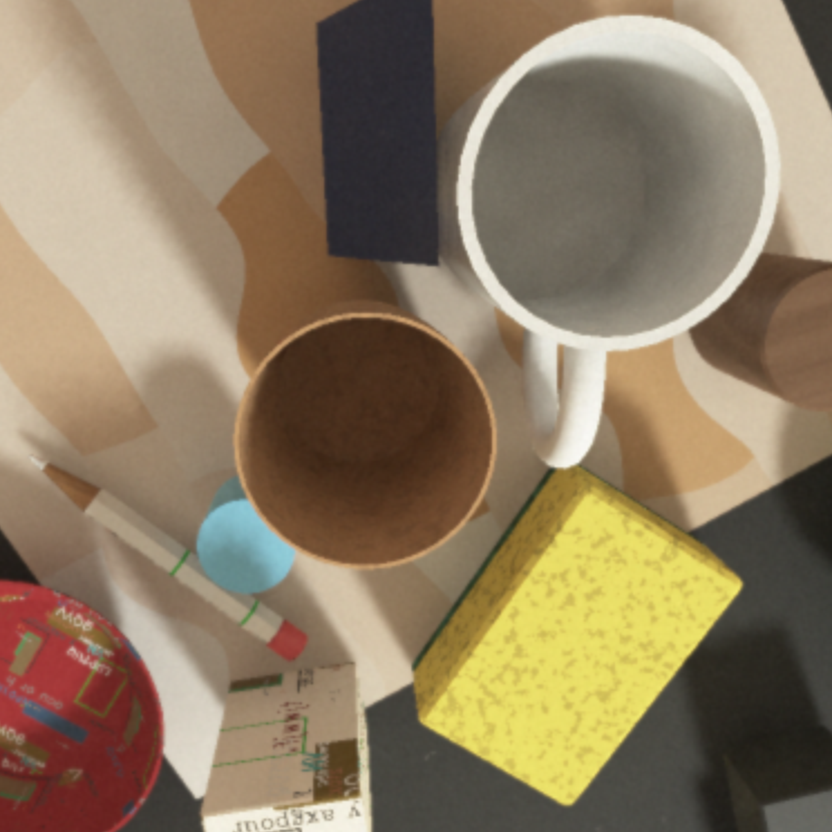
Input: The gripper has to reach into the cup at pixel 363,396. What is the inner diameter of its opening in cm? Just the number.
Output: 6.0
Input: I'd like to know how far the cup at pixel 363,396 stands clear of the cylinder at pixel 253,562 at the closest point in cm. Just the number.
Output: 1.3
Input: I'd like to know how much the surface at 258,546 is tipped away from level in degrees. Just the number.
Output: 0
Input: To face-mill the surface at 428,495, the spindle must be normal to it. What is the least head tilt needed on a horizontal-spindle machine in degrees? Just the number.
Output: 3
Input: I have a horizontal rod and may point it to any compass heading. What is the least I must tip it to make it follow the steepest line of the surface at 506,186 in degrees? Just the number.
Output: 0
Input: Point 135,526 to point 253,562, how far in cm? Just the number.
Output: 4.7
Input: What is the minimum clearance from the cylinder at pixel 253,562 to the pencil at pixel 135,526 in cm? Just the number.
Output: 0.7
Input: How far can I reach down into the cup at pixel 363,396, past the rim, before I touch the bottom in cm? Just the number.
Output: 8.5
